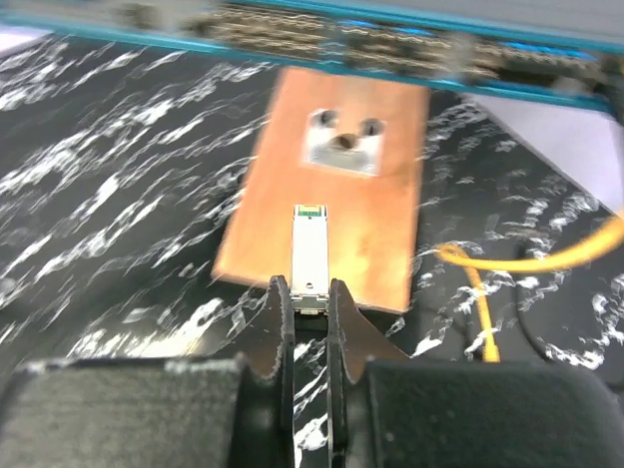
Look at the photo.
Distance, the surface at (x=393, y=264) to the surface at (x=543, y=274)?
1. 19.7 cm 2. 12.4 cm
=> 1
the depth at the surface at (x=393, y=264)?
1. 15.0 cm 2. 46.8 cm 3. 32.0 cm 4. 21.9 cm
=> 2
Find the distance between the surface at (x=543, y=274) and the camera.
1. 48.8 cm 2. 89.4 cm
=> 1
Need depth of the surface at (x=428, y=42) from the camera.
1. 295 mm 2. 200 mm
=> 2
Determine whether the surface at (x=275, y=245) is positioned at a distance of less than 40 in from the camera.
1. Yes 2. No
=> 1
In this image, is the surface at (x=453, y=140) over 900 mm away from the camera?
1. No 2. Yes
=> 1
